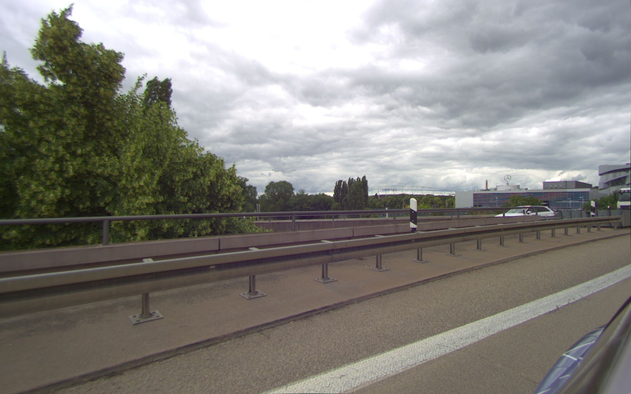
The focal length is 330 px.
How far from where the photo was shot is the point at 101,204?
7297 millimetres

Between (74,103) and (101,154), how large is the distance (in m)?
1.14

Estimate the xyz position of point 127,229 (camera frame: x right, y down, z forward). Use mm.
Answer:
(-3571, 676, 6345)

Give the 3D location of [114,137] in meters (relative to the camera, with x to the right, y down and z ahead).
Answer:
(-4.99, -1.36, 8.29)

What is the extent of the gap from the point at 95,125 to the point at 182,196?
2435mm

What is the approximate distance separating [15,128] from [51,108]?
2.35 ft

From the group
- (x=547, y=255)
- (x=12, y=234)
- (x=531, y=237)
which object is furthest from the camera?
(x=531, y=237)

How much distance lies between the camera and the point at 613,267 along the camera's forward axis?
6886mm

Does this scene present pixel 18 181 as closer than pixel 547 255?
Yes

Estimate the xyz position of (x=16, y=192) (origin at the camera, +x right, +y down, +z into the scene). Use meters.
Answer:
(-5.79, 0.00, 6.40)

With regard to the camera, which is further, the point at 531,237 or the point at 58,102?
the point at 531,237

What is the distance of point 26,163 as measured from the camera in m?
6.59

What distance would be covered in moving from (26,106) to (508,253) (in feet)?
35.9

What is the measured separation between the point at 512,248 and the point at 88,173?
34.1 feet

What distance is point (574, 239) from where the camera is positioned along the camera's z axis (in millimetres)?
10675

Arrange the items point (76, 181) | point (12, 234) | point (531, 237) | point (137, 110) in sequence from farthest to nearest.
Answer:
1. point (531, 237)
2. point (137, 110)
3. point (76, 181)
4. point (12, 234)

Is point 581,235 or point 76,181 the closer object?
point 76,181

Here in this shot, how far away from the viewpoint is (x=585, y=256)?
319 inches

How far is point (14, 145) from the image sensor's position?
712 cm

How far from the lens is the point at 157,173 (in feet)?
26.5

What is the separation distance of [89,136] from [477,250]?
9.58 meters

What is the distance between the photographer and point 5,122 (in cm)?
629

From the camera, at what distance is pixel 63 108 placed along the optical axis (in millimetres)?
7020
